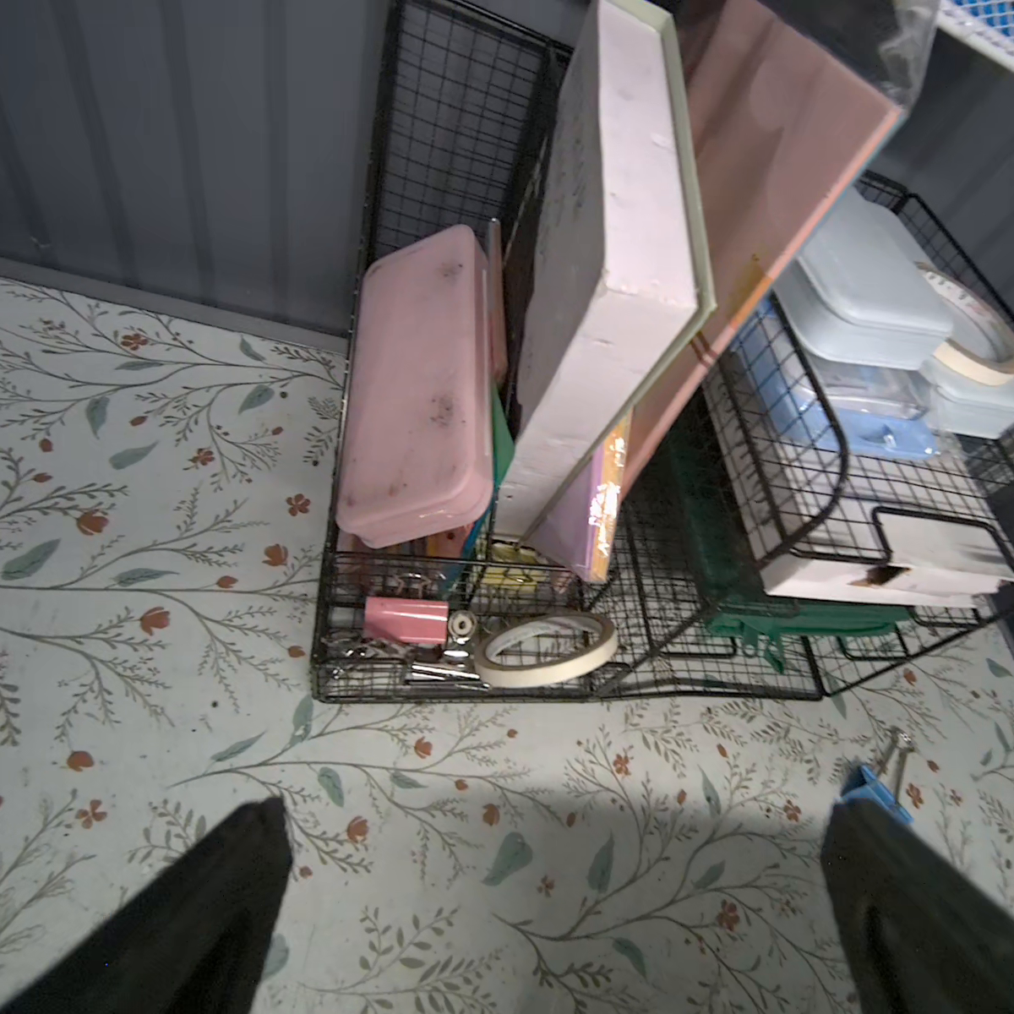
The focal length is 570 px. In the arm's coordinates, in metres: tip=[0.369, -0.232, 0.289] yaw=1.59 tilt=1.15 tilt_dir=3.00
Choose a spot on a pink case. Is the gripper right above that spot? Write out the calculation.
Pink case: at (417, 462)
Where the gripper would land: (369, 925)
Offset right in the picture ~ -0.024 m (measured parallel to the ground, though from here the point appears right of the landing spot)
Offset up in the picture ~ 0.185 m
Picture right, in the arm's axes = (cos(yaw), sin(yaw)) = (cos(1.59), sin(1.59)) = (-0.019, 1.000)
Picture up, in the arm's axes = (-sin(yaw), cos(yaw)) = (-1.000, -0.019)
Move = offset right * picture right + offset up * picture up = -0.024 * (-0.019, 1.000) + 0.185 * (-1.000, -0.019) = (-0.185, -0.028) m
New position = tip + move = (0.369, -0.232) + (-0.185, -0.028) = (0.184, -0.260) m
Length of the move = sqrt((-0.185)**2 + (-0.028)**2) = 0.187 m
Lined up (within 0.02 m)? 0.187 >= 0.02, so no
